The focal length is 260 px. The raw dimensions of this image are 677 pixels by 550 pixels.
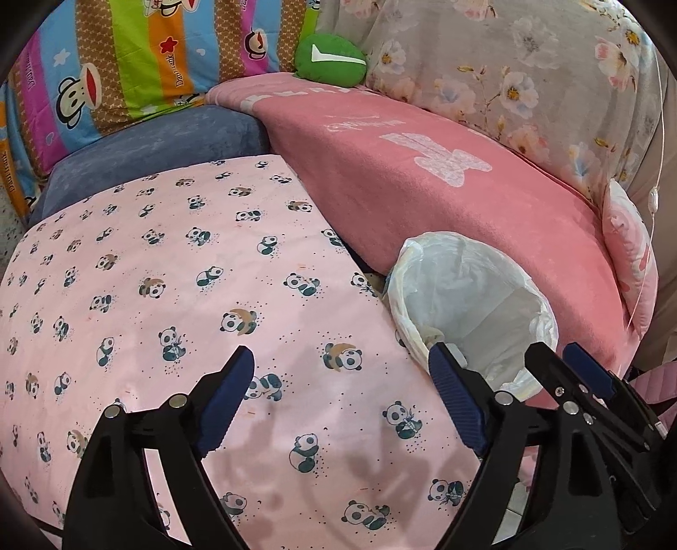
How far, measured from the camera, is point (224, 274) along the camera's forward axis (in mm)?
264

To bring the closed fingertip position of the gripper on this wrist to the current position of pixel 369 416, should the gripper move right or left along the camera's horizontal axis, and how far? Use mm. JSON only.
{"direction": "right", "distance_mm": 25}

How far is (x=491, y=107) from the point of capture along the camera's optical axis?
2.330 ft

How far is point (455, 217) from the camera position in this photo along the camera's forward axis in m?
0.395

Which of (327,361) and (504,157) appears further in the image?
(504,157)

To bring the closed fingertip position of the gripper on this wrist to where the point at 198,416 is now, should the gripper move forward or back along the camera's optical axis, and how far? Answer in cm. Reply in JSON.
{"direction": "back", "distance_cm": 6.5}

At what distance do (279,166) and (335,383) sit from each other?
395mm

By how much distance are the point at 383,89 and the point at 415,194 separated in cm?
93.4

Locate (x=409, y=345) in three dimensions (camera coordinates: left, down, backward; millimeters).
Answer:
(-66, 66, -231)

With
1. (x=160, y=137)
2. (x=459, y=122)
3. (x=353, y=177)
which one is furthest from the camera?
(x=459, y=122)

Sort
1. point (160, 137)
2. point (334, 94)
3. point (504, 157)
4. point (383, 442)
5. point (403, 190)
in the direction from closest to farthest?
point (383, 442), point (403, 190), point (160, 137), point (504, 157), point (334, 94)

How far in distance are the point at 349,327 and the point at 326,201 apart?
1.397ft

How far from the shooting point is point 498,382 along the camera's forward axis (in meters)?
0.314

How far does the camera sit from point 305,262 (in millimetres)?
295

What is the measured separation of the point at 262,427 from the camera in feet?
0.569

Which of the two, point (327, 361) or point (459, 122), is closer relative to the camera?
point (327, 361)

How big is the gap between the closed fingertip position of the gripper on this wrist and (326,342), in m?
0.107

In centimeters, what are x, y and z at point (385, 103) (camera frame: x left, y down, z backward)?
(-17.5, -64.4, -81.8)

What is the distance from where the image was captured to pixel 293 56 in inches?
35.73

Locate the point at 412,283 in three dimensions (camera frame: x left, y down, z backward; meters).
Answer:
(-0.107, 0.012, -0.370)

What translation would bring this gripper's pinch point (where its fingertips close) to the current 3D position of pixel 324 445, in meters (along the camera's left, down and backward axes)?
(0.011, 0.098, -0.041)

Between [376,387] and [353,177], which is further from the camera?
[353,177]

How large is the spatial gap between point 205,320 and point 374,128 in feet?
1.819

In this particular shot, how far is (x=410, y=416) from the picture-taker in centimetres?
19.4

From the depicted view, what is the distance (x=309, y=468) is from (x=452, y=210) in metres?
0.407

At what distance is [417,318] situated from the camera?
1.508 feet

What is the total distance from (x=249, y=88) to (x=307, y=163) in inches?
20.58
